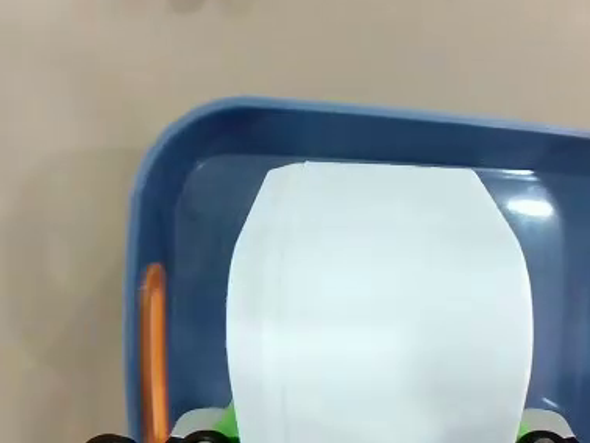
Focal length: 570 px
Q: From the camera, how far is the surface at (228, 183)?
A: 27.6 cm
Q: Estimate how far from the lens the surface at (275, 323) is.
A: 8.0 cm
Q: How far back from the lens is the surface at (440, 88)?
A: 29.9 cm
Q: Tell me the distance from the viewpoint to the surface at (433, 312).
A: 8.0 cm
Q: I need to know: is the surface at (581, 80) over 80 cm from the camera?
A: no
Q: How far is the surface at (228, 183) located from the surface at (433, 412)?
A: 20.8 cm
